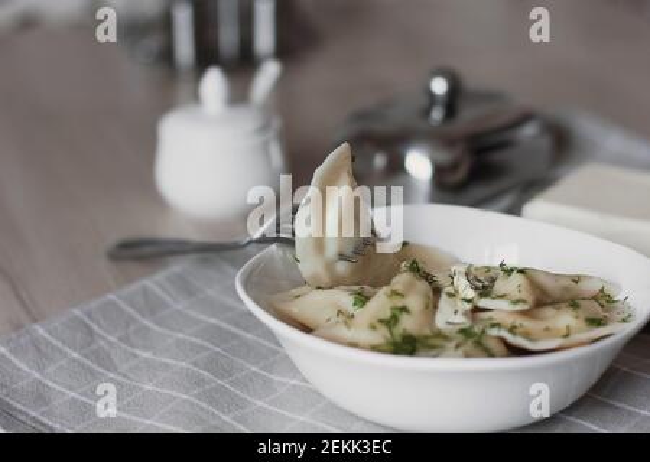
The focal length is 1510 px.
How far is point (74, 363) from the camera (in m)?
0.841
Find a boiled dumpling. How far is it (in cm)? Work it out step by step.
Pixel: (522, 286)
Endpoints: (454, 285), (617, 289)
Size in the image = √((617 - 454)² + (289 - 285)²) = 163 px
True size ≈ 8.6 cm
Distance from the camera = focal length × true size / size in the image = 1510 × 8.6 / 163 = 79.7 cm
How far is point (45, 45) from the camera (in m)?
1.442
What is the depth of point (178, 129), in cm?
101.4
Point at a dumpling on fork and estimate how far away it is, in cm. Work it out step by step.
Pixel: (335, 246)
Endpoints: (325, 159), (350, 285)
Size in the image = √((350 - 325)² + (285 - 159)²) = 128 px
True size ≈ 6.9 cm
Distance from the camera = focal length × true size / size in the image = 1510 × 6.9 / 128 = 81.4 cm
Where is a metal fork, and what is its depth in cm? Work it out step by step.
Pixel: (205, 246)
Endpoints: (107, 251), (373, 237)
Size in the image = √((373 - 107)² + (251 - 237)²) = 266 px
True size ≈ 17.0 cm
Distance from the camera = focal length × true size / size in the image = 1510 × 17.0 / 266 = 96.5 cm
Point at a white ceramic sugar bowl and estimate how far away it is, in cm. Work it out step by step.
Pixel: (217, 152)
Endpoints: (182, 211), (276, 72)
Size in the image = √((276 - 182)² + (211 - 72)²) = 168 px
True size ≈ 11.3 cm
Distance from the camera = focal length × true size / size in the image = 1510 × 11.3 / 168 = 101.6 cm
